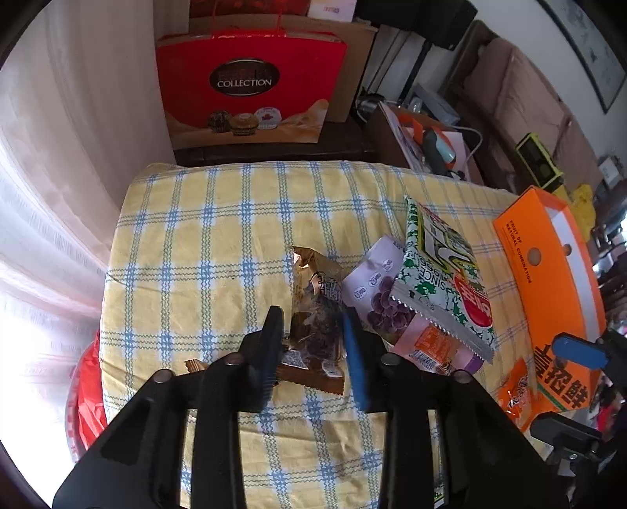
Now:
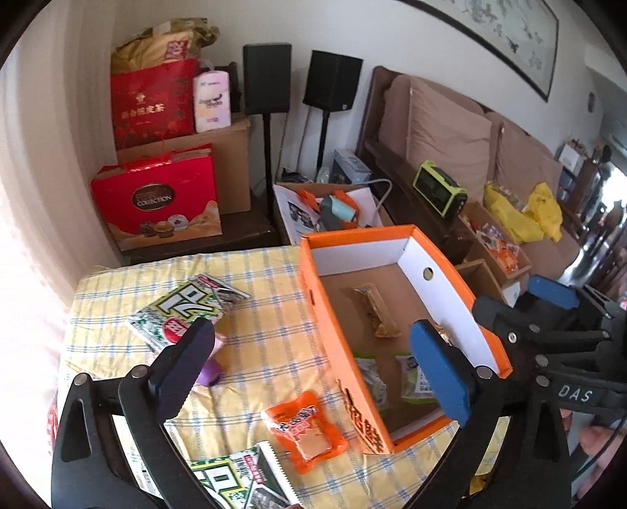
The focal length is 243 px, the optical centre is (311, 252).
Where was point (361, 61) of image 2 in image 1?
[476, 11]
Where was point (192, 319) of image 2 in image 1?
[469, 278]
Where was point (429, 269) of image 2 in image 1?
[569, 246]
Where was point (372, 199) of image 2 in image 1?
[463, 146]
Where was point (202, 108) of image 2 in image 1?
out of view
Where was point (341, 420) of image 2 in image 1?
[532, 385]
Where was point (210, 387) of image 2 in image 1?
hidden
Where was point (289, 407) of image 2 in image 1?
[512, 378]
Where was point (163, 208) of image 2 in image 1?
[254, 95]
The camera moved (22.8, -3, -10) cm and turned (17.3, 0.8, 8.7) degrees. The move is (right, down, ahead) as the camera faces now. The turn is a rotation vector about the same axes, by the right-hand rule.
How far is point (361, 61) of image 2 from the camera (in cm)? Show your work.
Same point in image 1: (476, 11)
Lens distortion: too large to triangulate
Depth ≈ 64.0 cm
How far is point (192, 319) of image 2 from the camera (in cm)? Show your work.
Same point in image 1: (469, 278)
Lens distortion: too large to triangulate
Depth ≈ 22.4 cm
